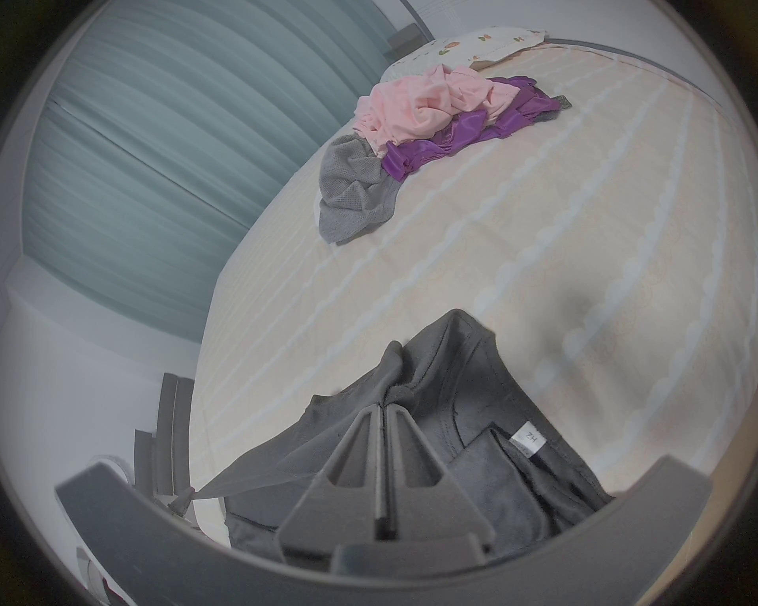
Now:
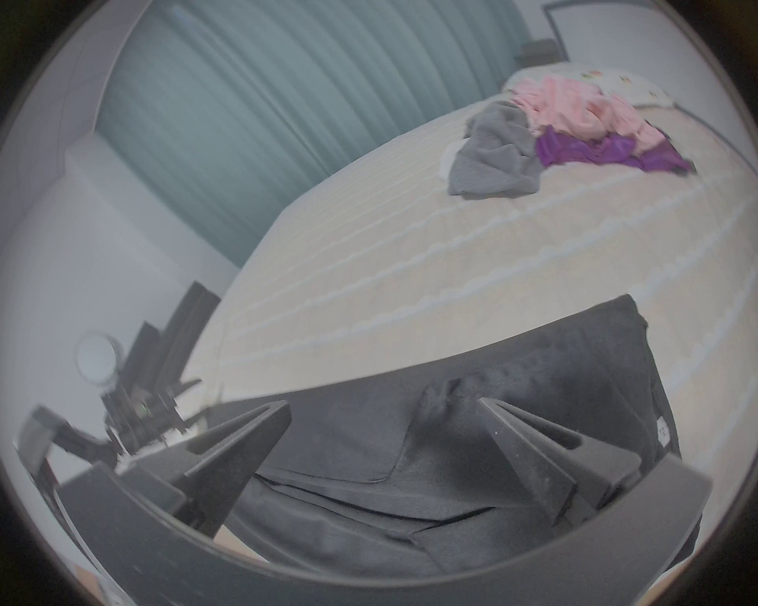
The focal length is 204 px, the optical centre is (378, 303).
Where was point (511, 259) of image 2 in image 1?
[370, 303]
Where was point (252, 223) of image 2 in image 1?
[196, 297]
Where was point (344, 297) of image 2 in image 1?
[272, 368]
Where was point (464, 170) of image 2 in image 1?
[328, 219]
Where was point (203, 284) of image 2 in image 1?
[173, 373]
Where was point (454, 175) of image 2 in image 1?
[322, 227]
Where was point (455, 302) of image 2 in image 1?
[336, 357]
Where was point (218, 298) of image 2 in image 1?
[192, 381]
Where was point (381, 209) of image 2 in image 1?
[283, 270]
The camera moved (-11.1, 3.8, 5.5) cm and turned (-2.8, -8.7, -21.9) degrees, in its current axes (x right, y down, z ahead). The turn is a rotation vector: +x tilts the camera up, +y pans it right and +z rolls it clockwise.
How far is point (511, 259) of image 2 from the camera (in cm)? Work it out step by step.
Match in image 1: (370, 303)
Lens distortion: too large to triangulate
Estimated depth: about 18.9 cm
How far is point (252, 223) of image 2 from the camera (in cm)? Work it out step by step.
Match in image 1: (196, 297)
Lens distortion: too large to triangulate
Estimated depth: about 170.1 cm
